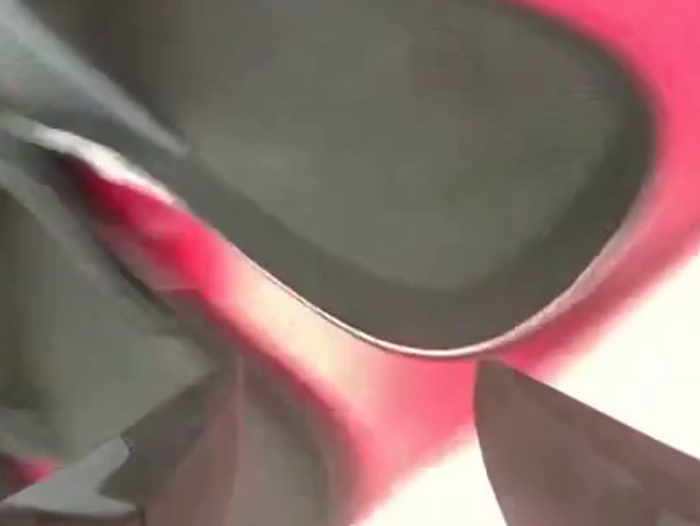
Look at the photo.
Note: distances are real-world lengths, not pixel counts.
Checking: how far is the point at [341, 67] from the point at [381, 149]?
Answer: 31 mm
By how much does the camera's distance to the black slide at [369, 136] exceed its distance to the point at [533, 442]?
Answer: 100 mm
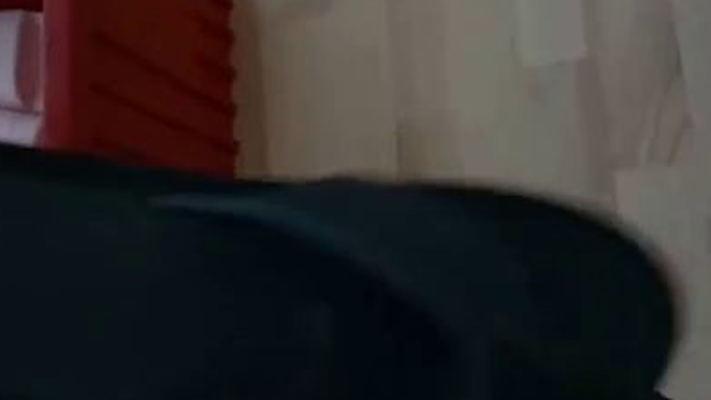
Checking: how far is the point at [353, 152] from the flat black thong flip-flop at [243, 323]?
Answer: 282 mm
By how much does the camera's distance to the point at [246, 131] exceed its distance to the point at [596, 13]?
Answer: 94 mm
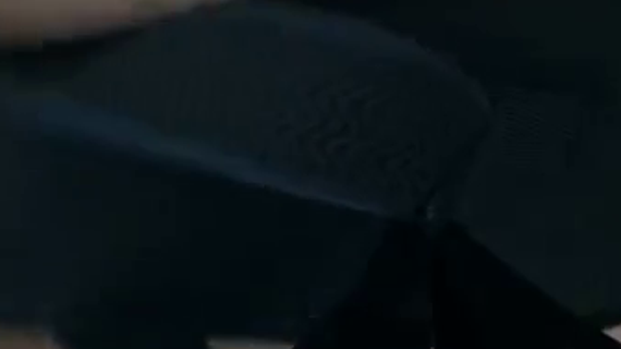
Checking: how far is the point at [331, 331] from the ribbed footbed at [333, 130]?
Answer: 55 mm
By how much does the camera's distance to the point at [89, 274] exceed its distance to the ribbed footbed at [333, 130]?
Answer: 44 mm
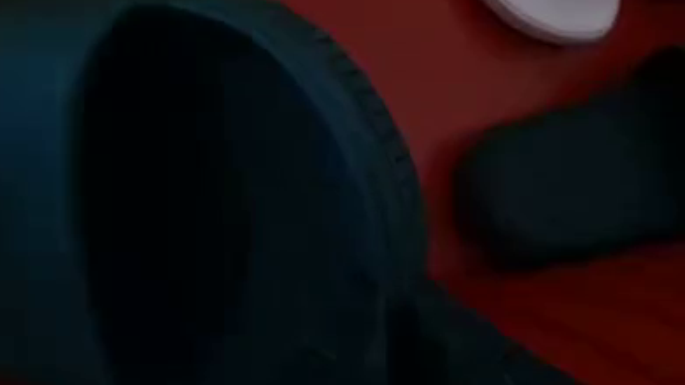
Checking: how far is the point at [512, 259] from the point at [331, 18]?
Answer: 162 mm
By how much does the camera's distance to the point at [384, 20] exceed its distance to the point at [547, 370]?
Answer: 247 mm
